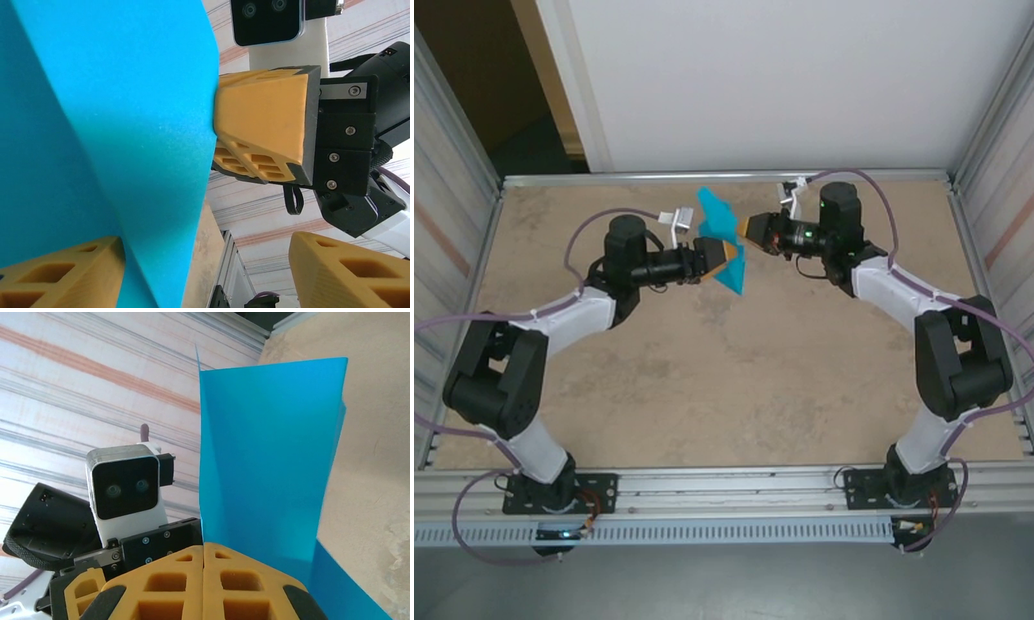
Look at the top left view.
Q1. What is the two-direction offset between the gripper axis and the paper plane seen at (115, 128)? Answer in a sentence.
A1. To line the gripper up with the paper plane seen at (115, 128), it should move 2.4 centimeters left and 4.9 centimeters up.

